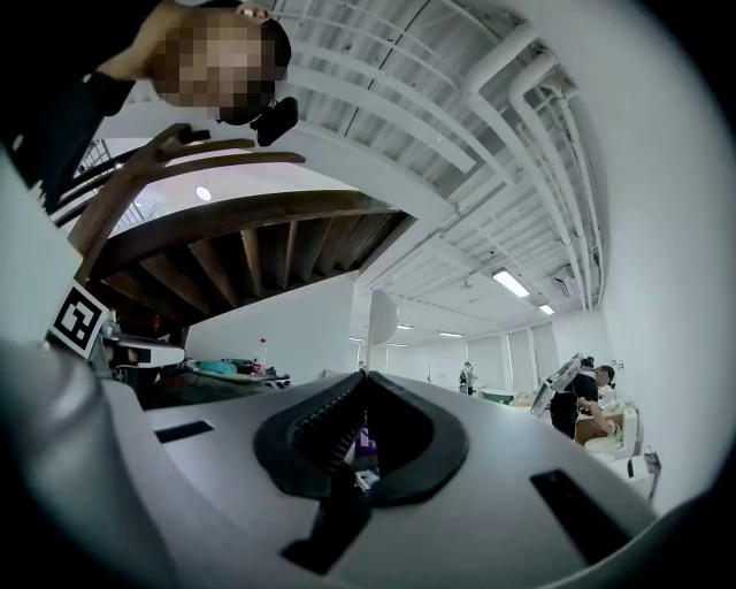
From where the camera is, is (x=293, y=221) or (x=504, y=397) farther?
(x=504, y=397)

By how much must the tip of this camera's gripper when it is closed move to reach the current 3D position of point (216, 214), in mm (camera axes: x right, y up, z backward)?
(-714, 400, -525)

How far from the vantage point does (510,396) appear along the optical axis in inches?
134.05

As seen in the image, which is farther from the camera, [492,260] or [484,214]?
[492,260]

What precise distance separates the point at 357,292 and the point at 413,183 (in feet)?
6.56

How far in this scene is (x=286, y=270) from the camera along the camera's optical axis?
4.797 feet

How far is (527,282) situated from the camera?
7.902ft

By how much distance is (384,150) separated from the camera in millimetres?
1073

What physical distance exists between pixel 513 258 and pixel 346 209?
6.269 feet

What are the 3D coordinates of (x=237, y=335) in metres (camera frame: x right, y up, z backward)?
(-1.330, -0.480, -1.481)

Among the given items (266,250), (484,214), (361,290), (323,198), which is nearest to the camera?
(323,198)

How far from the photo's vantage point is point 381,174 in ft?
3.33

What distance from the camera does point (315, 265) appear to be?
189.6 centimetres

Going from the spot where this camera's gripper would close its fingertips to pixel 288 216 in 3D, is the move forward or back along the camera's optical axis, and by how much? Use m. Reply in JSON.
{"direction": "forward", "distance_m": 0.713}

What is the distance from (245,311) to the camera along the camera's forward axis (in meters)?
1.58

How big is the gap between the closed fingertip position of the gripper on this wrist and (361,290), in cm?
263.9

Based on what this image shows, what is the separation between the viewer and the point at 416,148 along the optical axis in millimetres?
1039

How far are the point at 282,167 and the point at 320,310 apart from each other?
1523 millimetres

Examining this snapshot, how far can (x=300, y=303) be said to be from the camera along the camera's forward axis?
6.313 feet

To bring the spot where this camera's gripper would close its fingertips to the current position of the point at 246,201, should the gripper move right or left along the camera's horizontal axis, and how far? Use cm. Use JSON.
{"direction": "left", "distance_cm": 61.8}

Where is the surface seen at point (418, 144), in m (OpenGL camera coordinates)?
(0.344, 1.016, -1.004)

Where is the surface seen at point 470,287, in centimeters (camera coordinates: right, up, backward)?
(135.2, 1.1, -212.9)

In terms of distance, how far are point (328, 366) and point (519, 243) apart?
273.9 cm

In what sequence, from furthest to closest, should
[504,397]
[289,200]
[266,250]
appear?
[504,397] > [266,250] > [289,200]

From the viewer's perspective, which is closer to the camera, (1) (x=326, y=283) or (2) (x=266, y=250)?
(2) (x=266, y=250)

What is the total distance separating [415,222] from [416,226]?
41mm

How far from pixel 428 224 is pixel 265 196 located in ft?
4.02
